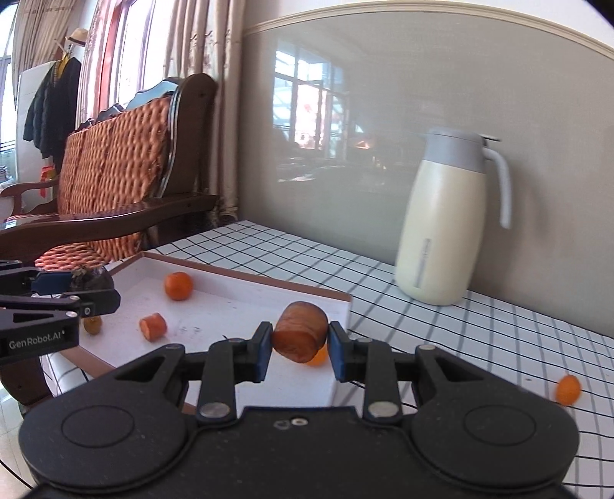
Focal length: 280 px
the depth at the cream thermos jug located at 441,230? A rough figure will do.
384 mm
Which one is deeper in the image, the checked tablecloth located at 479,326 or the orange cushion located at 111,172?
the orange cushion
Between the orange cushion located at 111,172 and point 76,398, how far is it? A rough figure will do.
1034 mm
Looking at this photo, what's the depth of the reddish-brown fruit located at 301,336? A rough figure will do.
125 mm
Where along the depth axis is point 454,116, counting from the camera? A rough figure will do.
432 mm
How far does point 429,218 lie from the point of view of this shot? A rough figure will do.
393 mm
Camera-to-tray located at 217,313 range? A rough figure will do.
370 mm
